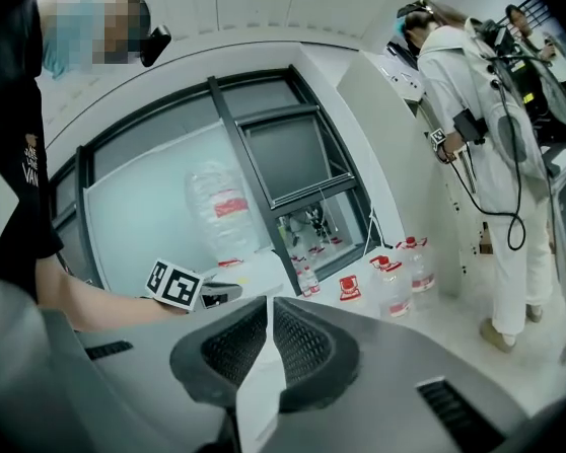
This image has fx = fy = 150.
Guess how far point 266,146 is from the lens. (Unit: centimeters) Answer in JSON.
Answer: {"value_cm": 139.0}
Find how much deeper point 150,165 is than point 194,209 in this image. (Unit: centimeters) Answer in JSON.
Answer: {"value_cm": 47.9}
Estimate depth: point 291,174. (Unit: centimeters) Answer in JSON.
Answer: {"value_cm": 149.3}
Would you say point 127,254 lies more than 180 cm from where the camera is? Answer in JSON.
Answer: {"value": false}
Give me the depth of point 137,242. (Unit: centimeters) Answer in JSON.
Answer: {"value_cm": 103.9}
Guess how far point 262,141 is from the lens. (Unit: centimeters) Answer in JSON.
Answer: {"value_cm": 137.4}
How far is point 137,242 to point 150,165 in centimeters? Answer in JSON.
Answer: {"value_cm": 74.2}
